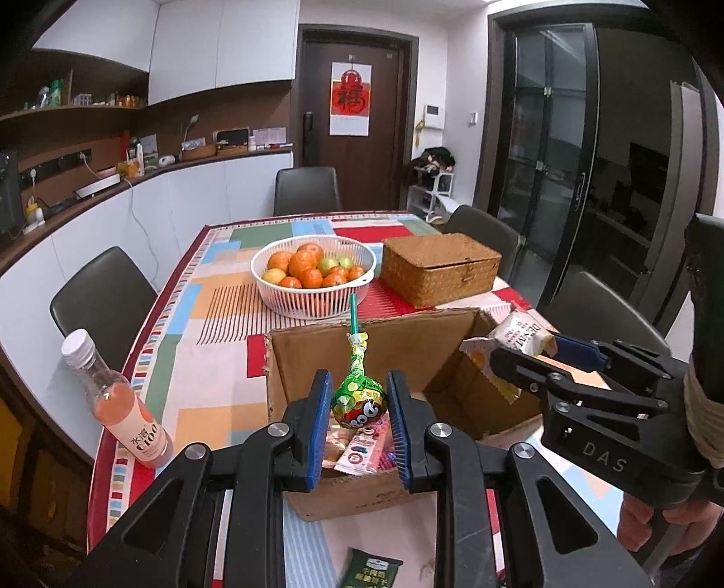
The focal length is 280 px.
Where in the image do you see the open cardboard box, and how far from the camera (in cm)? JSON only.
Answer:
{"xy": [409, 346], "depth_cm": 29.9}

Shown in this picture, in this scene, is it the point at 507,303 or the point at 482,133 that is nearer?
the point at 507,303

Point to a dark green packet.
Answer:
(369, 567)

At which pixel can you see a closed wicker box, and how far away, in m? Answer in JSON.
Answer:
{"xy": [441, 267], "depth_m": 0.521}

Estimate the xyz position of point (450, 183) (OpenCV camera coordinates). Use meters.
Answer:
(0.739, -1.001, 2.006)

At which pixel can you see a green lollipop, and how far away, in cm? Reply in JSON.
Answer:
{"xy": [359, 398], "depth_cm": 11.1}

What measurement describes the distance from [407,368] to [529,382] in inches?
8.24

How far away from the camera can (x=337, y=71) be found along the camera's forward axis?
164.8cm

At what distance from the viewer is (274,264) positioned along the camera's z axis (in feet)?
1.923

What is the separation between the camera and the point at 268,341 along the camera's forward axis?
23.9 cm

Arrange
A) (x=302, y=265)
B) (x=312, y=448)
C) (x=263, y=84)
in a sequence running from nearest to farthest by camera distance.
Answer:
(x=312, y=448), (x=302, y=265), (x=263, y=84)

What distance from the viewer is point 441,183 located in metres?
1.985

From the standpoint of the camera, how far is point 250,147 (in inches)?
64.31

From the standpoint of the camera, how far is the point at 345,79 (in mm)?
1705

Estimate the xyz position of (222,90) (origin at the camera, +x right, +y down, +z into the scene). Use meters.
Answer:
(-0.985, -1.571, 1.364)

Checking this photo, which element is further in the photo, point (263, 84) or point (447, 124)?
point (447, 124)

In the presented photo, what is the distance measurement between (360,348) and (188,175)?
195.9cm

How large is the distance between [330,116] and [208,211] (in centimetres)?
122.6

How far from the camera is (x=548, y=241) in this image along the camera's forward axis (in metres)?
1.340

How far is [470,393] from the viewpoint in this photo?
32.6 cm

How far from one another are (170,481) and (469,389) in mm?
343
